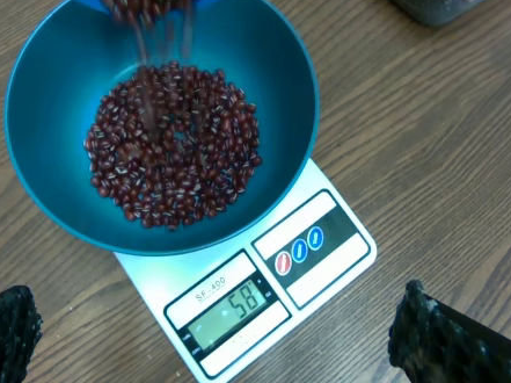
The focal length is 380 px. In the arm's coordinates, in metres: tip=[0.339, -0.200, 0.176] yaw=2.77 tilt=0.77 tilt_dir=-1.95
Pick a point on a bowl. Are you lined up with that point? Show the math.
Bowl: at (77, 58)
Going straight down, the gripper lands at: (218, 302)
Offset right in the picture ≈ -0.090 m
Offset up in the picture ≈ 0.146 m
Picture right, in the arm's axes = (cos(yaw), sin(yaw)) = (cos(2.77), sin(2.77)) = (-0.932, 0.363)
Picture up, in the arm's axes = (-sin(yaw), cos(yaw)) = (-0.363, -0.932)
Move = offset right × picture right + offset up × picture up = -0.090 × (-0.932, 0.363) + 0.146 × (-0.363, -0.932) = (0.031, -0.169) m
New position = tip + move = (0.339, -0.200) + (0.031, -0.169) = (0.370, -0.369) m
Length of the move = √(0.031² + (-0.169)²) = 0.172 m
Lined up (within 0.02 m)? 0.172 ≥ 0.02, so no
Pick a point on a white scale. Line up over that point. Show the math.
White scale: at (228, 294)
Going straight down, the gripper lands at: (218, 302)
Offset right in the picture ≈ 0.007 m
Offset up in the picture ≈ 0.005 m
Picture right, in the arm's axes = (cos(yaw), sin(yaw)) = (cos(2.77), sin(2.77)) = (-0.932, 0.363)
Picture up, in the arm's axes = (-sin(yaw), cos(yaw)) = (-0.363, -0.932)
Move = offset right × picture right + offset up × picture up = 0.007 × (-0.932, 0.363) + 0.005 × (-0.363, -0.932) = (-0.008, -0.002) m
New position = tip + move = (0.339, -0.200) + (-0.008, -0.002) = (0.331, -0.202) m
Length of the move = √((-0.008)² + (-0.002)²) = 0.008 m
Lined up before the move (within 0.02 m)? 0.008 < 0.02, so yes
